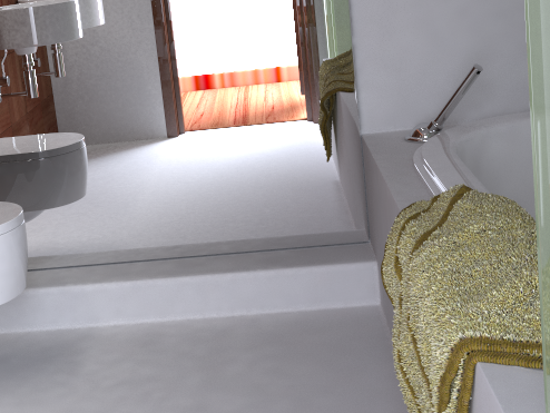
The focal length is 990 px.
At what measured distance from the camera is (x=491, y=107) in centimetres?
289

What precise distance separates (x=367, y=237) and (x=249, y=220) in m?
0.35

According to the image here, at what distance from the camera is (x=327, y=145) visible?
2893 millimetres

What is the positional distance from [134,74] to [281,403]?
106cm

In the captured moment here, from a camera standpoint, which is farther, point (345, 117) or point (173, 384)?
point (345, 117)

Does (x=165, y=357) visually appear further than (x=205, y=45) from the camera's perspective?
No

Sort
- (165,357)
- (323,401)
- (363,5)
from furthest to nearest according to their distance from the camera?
(363,5) > (165,357) > (323,401)

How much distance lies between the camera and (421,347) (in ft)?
5.60

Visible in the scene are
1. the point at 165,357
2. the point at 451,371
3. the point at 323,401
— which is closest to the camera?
the point at 451,371

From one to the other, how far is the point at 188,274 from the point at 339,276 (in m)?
0.42

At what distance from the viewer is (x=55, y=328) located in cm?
286

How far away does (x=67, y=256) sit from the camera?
297 centimetres

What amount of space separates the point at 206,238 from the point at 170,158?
0.27 meters

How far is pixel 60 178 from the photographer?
291 centimetres

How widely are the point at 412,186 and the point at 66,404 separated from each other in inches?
38.4

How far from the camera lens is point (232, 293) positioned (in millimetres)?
2842

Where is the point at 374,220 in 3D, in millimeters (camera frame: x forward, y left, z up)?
(2774, -270, -38)

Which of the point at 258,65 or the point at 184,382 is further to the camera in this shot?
the point at 258,65

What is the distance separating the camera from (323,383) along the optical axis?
7.90ft

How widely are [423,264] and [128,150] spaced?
135cm

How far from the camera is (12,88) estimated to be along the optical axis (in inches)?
111

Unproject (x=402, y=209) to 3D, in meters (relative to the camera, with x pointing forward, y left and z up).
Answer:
(2.11, -0.26, -0.01)

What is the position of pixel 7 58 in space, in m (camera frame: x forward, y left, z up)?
(2.80, 0.78, 0.43)
